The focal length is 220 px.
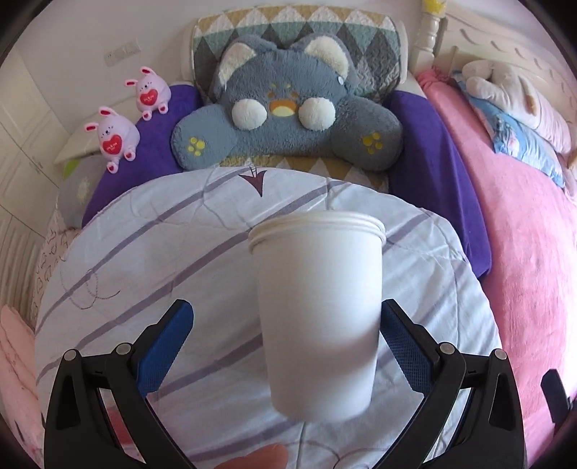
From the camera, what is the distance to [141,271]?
0.513 ft

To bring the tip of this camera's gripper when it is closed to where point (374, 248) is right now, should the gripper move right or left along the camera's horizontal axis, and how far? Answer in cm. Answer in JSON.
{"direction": "right", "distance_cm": 4.1}

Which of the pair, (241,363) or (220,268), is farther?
(220,268)

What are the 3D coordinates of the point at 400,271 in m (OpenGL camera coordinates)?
(0.083, -0.024, -0.141)

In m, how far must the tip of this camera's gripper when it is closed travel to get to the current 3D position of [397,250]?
0.089

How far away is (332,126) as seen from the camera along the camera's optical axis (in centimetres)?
52.1

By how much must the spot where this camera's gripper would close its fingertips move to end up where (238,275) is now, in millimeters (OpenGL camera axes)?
(-31, 8, -21)

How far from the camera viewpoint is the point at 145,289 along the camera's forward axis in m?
0.150

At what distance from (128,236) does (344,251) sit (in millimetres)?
188

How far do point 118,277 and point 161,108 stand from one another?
573 millimetres

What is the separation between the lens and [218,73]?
0.497 m

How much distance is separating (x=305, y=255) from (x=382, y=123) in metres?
0.518

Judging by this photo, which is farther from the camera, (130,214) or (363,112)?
(363,112)

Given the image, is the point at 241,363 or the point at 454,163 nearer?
the point at 241,363

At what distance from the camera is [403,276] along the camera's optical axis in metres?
0.140

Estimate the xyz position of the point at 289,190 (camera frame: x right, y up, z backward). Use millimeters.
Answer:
(5, 38, -179)

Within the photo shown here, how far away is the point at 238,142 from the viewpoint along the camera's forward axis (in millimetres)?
576

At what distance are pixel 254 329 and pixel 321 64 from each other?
61.4 centimetres

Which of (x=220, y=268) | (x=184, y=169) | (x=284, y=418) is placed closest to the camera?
(x=284, y=418)

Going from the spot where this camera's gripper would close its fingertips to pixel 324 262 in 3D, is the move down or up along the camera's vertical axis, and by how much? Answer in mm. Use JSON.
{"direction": "up", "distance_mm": 25}

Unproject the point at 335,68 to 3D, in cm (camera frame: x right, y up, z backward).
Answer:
(14.0, 45.3, -45.6)

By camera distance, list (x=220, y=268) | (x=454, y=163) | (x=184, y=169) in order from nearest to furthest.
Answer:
(x=220, y=268)
(x=454, y=163)
(x=184, y=169)

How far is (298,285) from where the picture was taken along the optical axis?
87mm

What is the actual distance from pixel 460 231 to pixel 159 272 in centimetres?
42.8

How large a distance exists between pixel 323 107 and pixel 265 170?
40.8 centimetres

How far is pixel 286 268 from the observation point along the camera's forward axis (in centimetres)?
9.0

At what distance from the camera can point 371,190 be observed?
0.186m
